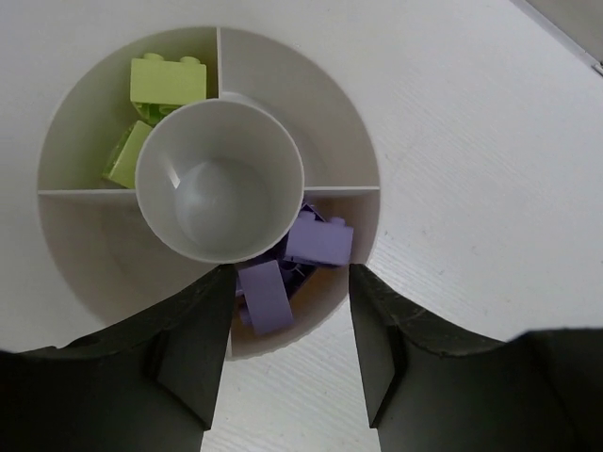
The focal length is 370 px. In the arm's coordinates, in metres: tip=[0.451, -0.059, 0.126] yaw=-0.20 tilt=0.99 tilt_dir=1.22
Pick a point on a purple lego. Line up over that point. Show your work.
Purple lego: pixel (262, 284)
Spot straight below the gripper: (278, 270)
Gap right in the image ≈ -0.008 m
Gap up in the image ≈ -0.007 m
Image right, in the arm's axes = (cos(yaw), sin(yaw)) = (cos(-0.20), sin(-0.20)) = (0.980, -0.199)
Image up, in the arm's axes = (-sin(yaw), cos(yaw)) = (0.199, 0.980)
Move = gap right * image right + gap up * image up = -0.008 * (0.980, -0.199) + (-0.007) * (0.199, 0.980) = (-0.009, -0.005) m
New position = tip + move = (0.451, -0.059) + (-0.009, -0.005) = (0.442, -0.064) m
Length of the move = sqrt((-0.009)^2 + (-0.005)^2) = 0.010 m
Lined up to begin with (within 0.02 m)? 0.010 < 0.02, so yes
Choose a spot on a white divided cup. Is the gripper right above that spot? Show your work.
White divided cup: pixel (220, 169)
Spot straight below the gripper: (278, 270)
Gap right in the image ≈ -0.027 m
Gap up in the image ≈ 0.060 m
Image right, in the arm's axes = (cos(yaw), sin(yaw)) = (cos(-0.20), sin(-0.20)) = (0.980, -0.199)
Image up, in the arm's axes = (-sin(yaw), cos(yaw)) = (0.199, 0.980)
Move = gap right * image right + gap up * image up = -0.027 * (0.980, -0.199) + 0.060 * (0.199, 0.980) = (-0.015, 0.064) m
New position = tip + move = (0.451, -0.059) + (-0.015, 0.064) = (0.436, 0.005) m
Length of the move = sqrt((-0.015)^2 + 0.064^2) = 0.066 m
Lined up (within 0.02 m)? 0.066 >= 0.02, so no
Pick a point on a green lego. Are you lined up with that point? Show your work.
Green lego: pixel (164, 85)
Spot straight below the gripper: (278, 270)
Gap right in the image ≈ -0.052 m
Gap up in the image ≈ 0.081 m
Image right, in the arm's axes = (cos(yaw), sin(yaw)) = (cos(-0.20), sin(-0.20)) = (0.980, -0.199)
Image up, in the arm's axes = (-sin(yaw), cos(yaw)) = (0.199, 0.980)
Move = gap right * image right + gap up * image up = -0.052 * (0.980, -0.199) + 0.081 * (0.199, 0.980) = (-0.035, 0.090) m
New position = tip + move = (0.451, -0.059) + (-0.035, 0.090) = (0.416, 0.031) m
Length of the move = sqrt((-0.035)^2 + 0.090^2) = 0.097 m
Lined up (within 0.02 m)? 0.097 >= 0.02, so no
